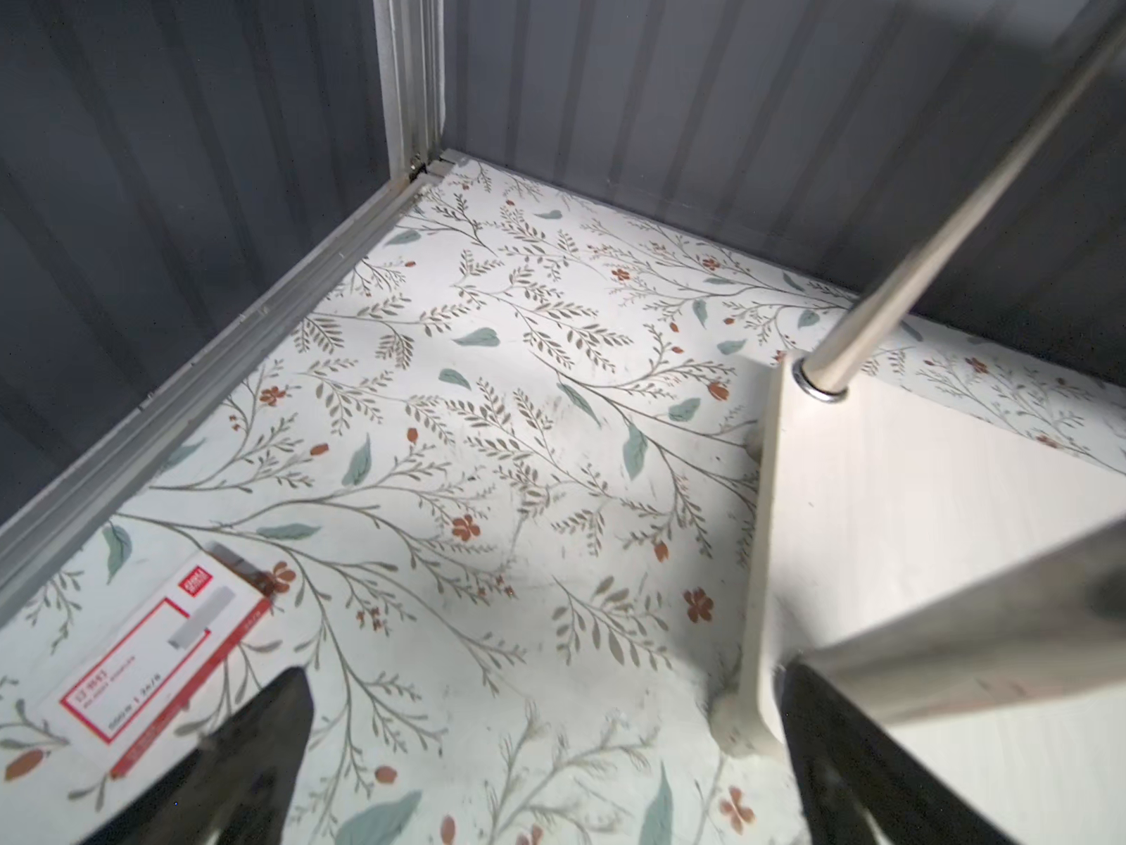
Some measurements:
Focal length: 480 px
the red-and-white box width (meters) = 0.04
